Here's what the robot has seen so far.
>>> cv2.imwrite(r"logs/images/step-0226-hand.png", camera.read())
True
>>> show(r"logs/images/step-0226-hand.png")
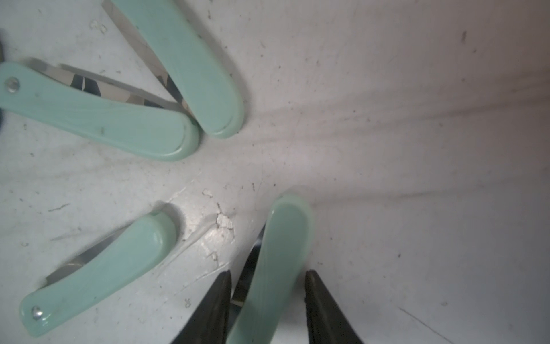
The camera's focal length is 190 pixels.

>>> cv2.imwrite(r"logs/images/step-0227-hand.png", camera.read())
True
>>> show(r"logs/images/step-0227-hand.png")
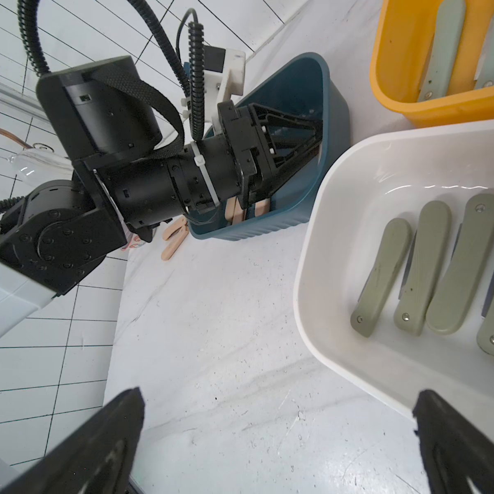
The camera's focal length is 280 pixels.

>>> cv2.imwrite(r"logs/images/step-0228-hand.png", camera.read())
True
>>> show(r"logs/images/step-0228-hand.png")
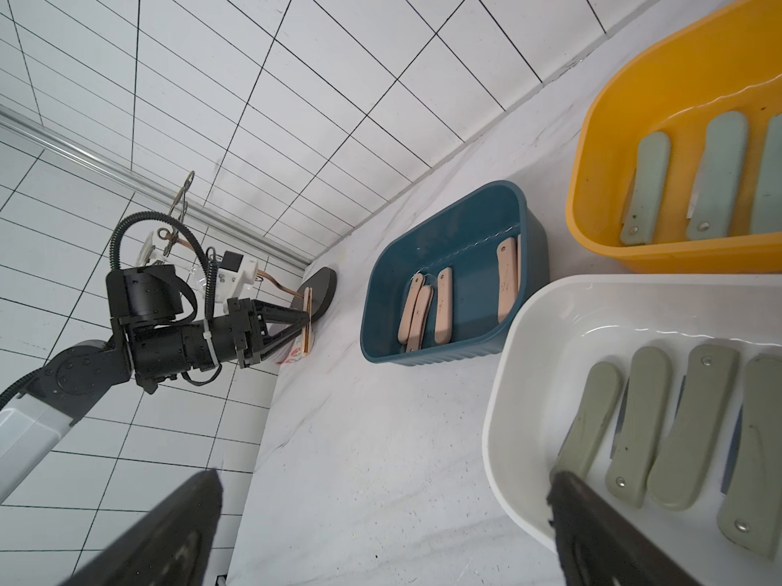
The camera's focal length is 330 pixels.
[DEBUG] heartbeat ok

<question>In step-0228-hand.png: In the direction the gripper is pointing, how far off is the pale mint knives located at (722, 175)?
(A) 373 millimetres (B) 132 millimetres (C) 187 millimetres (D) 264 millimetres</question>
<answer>C</answer>
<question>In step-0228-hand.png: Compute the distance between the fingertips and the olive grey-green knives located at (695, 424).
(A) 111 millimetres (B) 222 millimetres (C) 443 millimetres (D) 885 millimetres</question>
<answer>B</answer>
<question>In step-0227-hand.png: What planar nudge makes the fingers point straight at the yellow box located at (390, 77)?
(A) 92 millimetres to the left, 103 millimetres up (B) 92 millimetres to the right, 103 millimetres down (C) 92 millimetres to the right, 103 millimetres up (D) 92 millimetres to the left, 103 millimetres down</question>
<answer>C</answer>
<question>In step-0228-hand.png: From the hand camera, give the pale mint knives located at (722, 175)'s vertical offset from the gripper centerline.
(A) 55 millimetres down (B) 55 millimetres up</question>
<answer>B</answer>
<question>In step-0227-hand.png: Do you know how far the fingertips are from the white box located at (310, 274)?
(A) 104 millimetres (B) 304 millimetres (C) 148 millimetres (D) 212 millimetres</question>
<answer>C</answer>
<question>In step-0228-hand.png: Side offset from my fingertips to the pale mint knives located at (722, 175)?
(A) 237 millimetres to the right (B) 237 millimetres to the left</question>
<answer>A</answer>
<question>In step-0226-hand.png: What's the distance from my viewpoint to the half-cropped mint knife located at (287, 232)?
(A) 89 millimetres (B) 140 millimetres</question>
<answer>A</answer>
